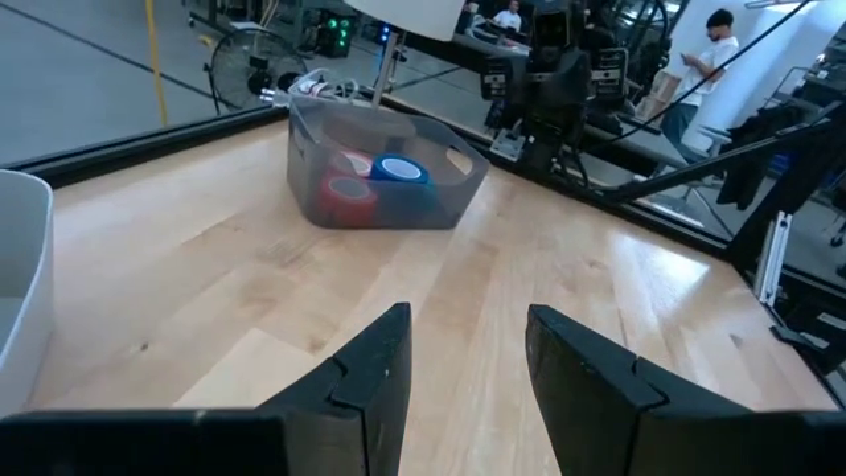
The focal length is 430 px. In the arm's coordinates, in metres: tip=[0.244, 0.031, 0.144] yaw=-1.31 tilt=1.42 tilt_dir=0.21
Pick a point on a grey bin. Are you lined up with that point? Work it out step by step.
Grey bin: at (443, 198)
Spot straight below the gripper: below the image
Offset right in the image ≈ 0.042 m
Offset up in the image ≈ 0.335 m
Image right, in the arm's axes = (cos(yaw), sin(yaw)) = (cos(-1.31), sin(-1.31)) = (0.258, -0.966)
Image up, in the arm's axes = (-sin(yaw), cos(yaw)) = (0.966, 0.258)
Move = offset right × image right + offset up × image up = 0.042 × (0.258, -0.966) + 0.335 × (0.966, 0.258) = (0.334, 0.046) m
New position = tip + move = (0.244, 0.031) + (0.334, 0.046) = (0.578, 0.077) m
Distance to move = √(0.334² + 0.046²) = 0.337 m
Lined up (within 0.02 m)? 0.337 ≥ 0.02, so no
